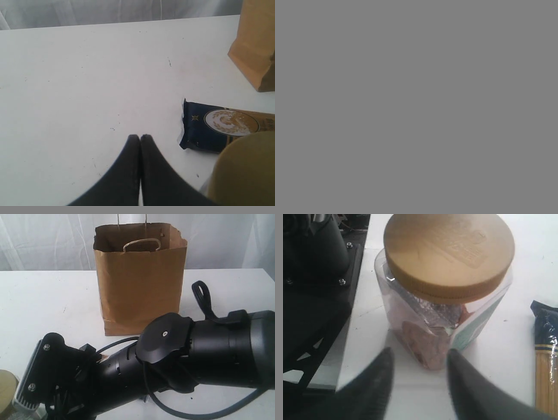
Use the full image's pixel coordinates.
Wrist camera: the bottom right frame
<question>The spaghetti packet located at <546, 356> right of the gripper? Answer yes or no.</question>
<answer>yes</answer>
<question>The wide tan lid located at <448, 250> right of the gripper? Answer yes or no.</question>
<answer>yes</answer>
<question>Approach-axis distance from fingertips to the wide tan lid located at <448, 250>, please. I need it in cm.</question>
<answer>Roughly 4.6 centimetres ahead of the tips.</answer>
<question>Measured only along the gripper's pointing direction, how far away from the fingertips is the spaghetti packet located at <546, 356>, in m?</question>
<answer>0.112 metres in the pointing direction.</answer>
